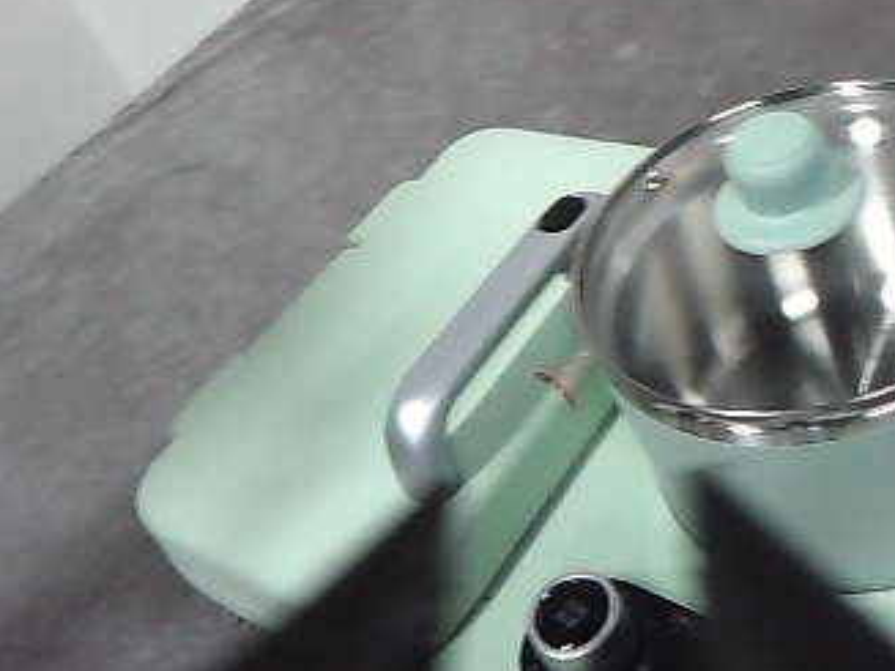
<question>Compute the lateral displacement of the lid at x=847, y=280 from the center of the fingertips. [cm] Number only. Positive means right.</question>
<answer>8.6</answer>
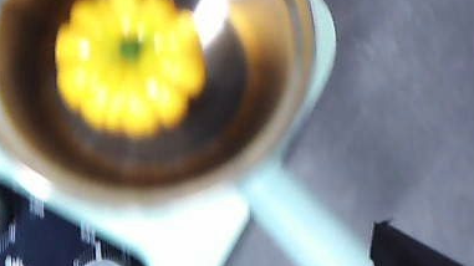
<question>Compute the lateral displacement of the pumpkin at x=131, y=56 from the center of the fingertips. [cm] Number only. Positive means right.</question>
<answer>-1.7</answer>
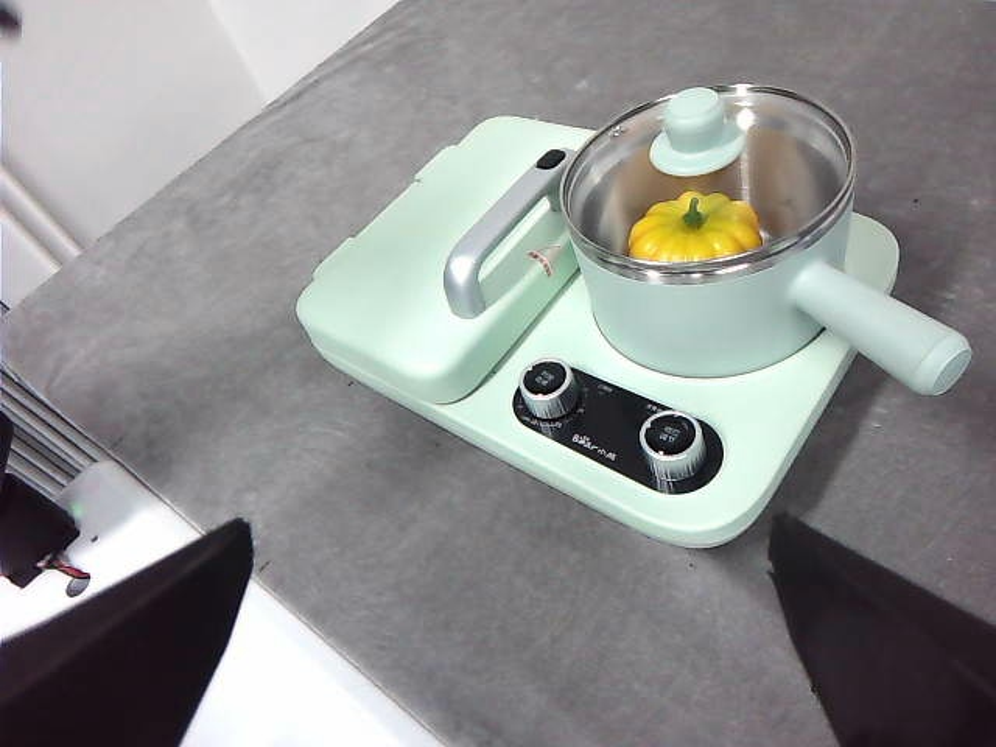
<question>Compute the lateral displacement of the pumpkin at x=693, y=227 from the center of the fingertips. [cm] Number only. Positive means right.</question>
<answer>10.9</answer>
